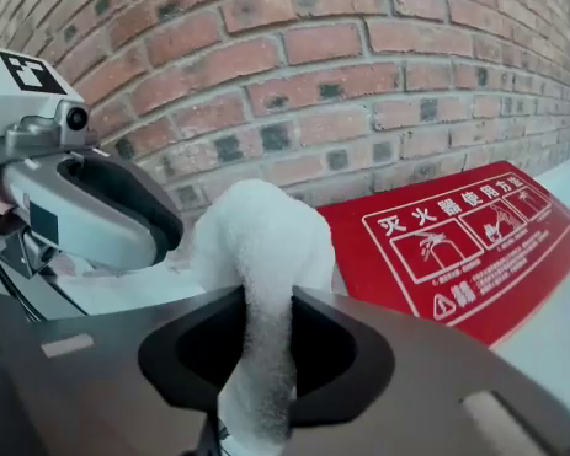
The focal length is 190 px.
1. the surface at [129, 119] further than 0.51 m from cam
No.
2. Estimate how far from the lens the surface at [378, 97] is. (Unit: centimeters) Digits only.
22.5
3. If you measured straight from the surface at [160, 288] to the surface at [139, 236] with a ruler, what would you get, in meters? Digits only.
0.469
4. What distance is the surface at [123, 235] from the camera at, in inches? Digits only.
2.7
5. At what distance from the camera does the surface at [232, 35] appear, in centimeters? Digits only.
15.6
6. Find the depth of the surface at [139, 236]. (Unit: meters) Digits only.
0.075
